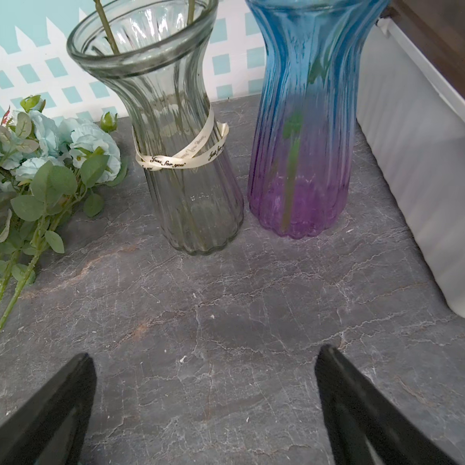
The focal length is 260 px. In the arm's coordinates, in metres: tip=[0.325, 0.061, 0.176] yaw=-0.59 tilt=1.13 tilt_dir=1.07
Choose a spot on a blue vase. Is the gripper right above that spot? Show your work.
Blue vase: at (313, 33)
Where the gripper would land: (240, 413)
Offset right in the image ≈ 0.073 m
Offset up in the image ≈ 0.154 m
Image right, in the arm's axes = (cos(yaw), sin(yaw)) = (cos(-0.59), sin(-0.59)) = (0.831, -0.556)
Image up, in the arm's axes = (-sin(yaw), cos(yaw)) = (0.556, 0.831)
Move = offset right * image right + offset up * image up = 0.073 * (0.831, -0.556) + 0.154 * (0.556, 0.831) = (0.146, 0.087) m
Goal = tip + move = (0.325, 0.061) + (0.146, 0.087) = (0.471, 0.148) m
Length of the move = sqrt(0.146^2 + 0.087^2) = 0.170 m
Lined up (within 0.02 m)? 0.170 >= 0.02, so no
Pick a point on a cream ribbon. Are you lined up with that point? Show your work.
Cream ribbon: at (184, 160)
Where the gripper would land: (240, 413)
Offset right in the image ≈ -0.020 m
Offset up in the image ≈ 0.148 m
Image right, in the arm's axes = (cos(yaw), sin(yaw)) = (cos(-0.59), sin(-0.59)) = (0.831, -0.556)
Image up, in the arm's axes = (-sin(yaw), cos(yaw)) = (0.556, 0.831)
Move = offset right * image right + offset up * image up = -0.020 * (0.831, -0.556) + 0.148 * (0.556, 0.831) = (0.066, 0.134) m
Goal = tip + move = (0.325, 0.061) + (0.066, 0.134) = (0.391, 0.195) m
Length of the move = sqrt(0.066^2 + 0.134^2) = 0.149 m
Lined up (within 0.02 m)? 0.149 >= 0.02, so no
